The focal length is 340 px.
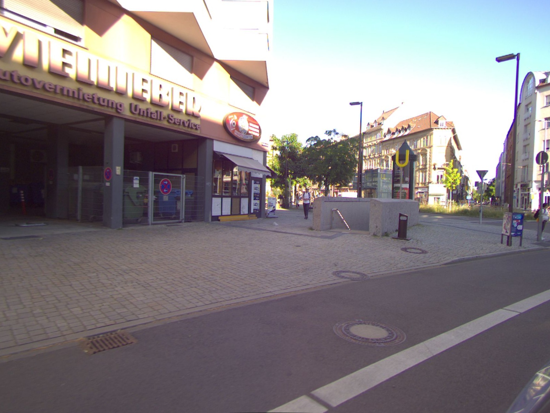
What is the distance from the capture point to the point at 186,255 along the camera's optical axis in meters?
7.66

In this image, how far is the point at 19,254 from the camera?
6634mm

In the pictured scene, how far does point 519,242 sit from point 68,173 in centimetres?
1773

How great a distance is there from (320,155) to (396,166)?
359 inches

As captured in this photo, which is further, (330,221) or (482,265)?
(330,221)

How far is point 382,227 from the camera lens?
12.8 meters

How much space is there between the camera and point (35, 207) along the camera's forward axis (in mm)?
16355

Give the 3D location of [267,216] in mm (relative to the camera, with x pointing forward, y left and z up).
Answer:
(18206, 372, -538)

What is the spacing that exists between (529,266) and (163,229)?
10.4m

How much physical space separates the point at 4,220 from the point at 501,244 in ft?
56.5

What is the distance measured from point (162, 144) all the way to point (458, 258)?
13.1 meters

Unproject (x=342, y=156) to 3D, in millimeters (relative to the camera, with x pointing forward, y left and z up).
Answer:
(28911, -5731, 4043)

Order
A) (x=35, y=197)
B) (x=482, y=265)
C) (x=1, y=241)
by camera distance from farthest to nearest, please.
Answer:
(x=35, y=197) → (x=482, y=265) → (x=1, y=241)

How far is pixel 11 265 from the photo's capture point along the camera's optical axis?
5.89 meters

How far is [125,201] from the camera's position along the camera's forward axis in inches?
467

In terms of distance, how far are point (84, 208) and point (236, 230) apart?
17.8 feet

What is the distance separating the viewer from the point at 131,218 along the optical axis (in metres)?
13.4

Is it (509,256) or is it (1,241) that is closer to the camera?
(1,241)

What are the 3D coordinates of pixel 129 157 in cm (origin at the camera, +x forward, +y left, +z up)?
(1787, 768, 247)

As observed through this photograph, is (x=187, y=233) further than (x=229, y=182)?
No

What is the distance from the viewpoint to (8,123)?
1357 cm

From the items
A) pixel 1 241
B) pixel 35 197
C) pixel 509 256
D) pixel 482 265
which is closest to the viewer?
pixel 1 241

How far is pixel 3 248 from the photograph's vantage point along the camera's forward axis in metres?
7.00
